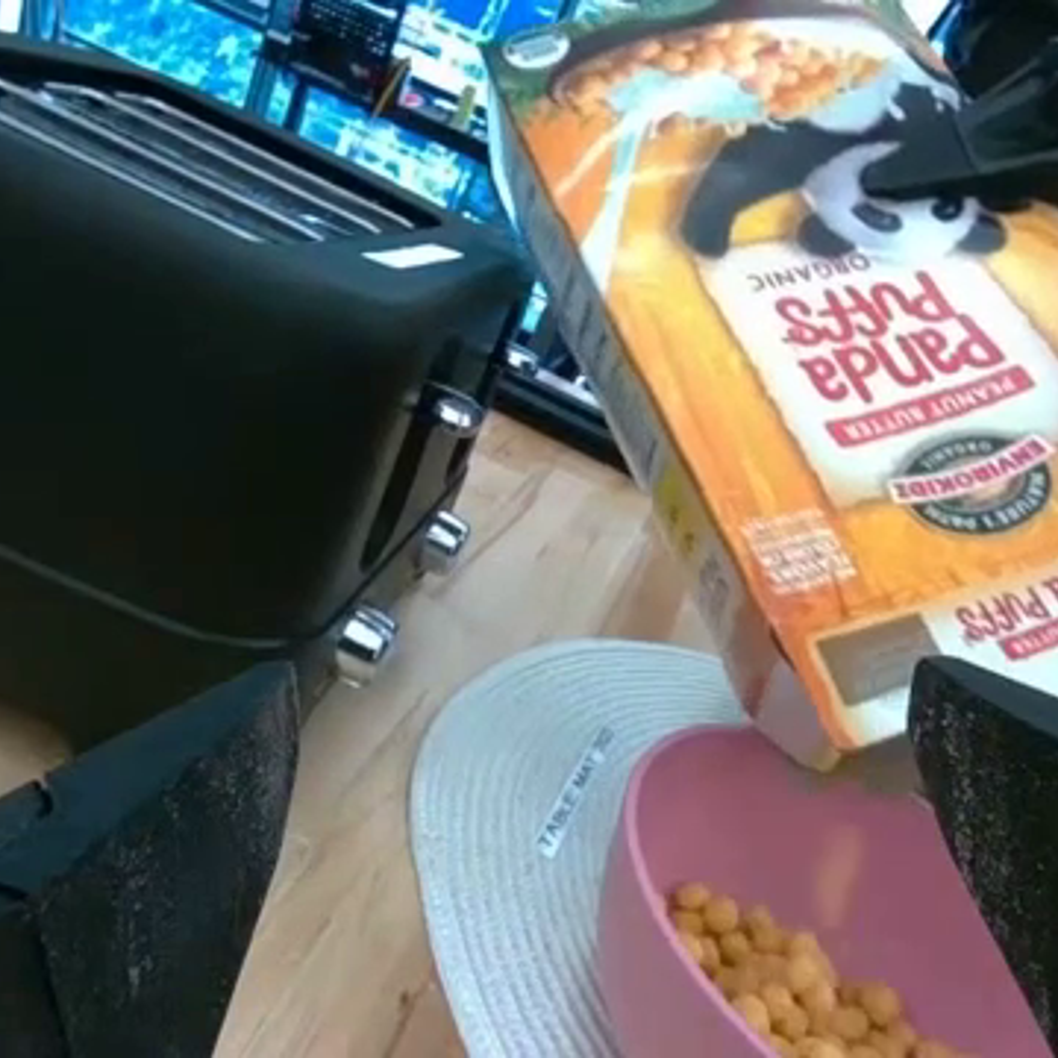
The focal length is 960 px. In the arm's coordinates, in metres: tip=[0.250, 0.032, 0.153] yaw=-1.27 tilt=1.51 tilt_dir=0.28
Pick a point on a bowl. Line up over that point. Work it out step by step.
Bowl: at (806, 912)
Going straight down, the gripper lands: below the picture
Gap right in the picture ≈ 0.151 m
Gap up in the picture ≈ 0.152 m
Picture right, in the arm's axes = (cos(yaw), sin(yaw)) = (cos(-1.27), sin(-1.27)) = (0.296, -0.955)
Picture up, in the arm's axes = (-sin(yaw), cos(yaw)) = (0.955, 0.296)
Move = gap right * picture right + gap up * picture up = 0.151 * (0.296, -0.955) + 0.152 * (0.955, 0.296) = (0.190, -0.099) m
Goal = tip + move = (0.250, 0.032) + (0.190, -0.099) = (0.440, -0.067) m
Length of the move = sqrt(0.190^2 + (-0.099)^2) = 0.214 m
Lined up before moving (within 0.02 m)? 0.214 >= 0.02, so no
